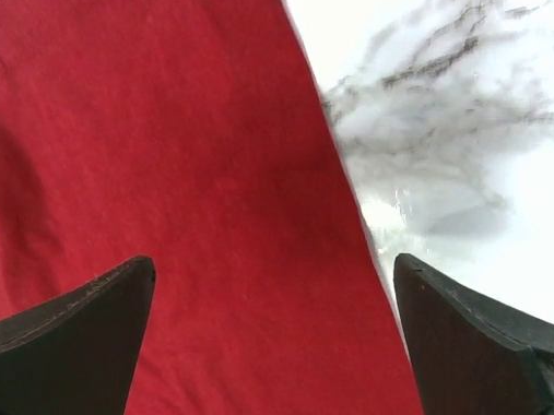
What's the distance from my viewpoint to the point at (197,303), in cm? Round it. 21 cm
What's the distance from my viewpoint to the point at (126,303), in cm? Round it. 12 cm
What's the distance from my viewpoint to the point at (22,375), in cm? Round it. 8 cm
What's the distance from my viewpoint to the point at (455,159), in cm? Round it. 14 cm
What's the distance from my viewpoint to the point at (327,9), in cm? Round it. 14 cm
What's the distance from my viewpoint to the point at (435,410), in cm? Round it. 11 cm
